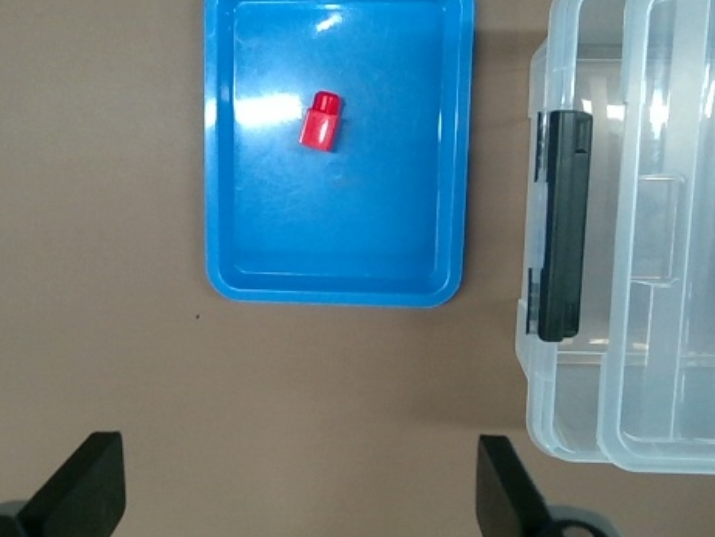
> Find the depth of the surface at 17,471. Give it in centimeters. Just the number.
69.5
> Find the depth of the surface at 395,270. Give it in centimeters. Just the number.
64.4
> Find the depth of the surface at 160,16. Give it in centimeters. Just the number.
60.0
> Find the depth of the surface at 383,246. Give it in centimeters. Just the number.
64.0
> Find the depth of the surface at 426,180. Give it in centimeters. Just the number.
62.6
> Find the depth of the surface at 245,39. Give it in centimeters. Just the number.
60.2
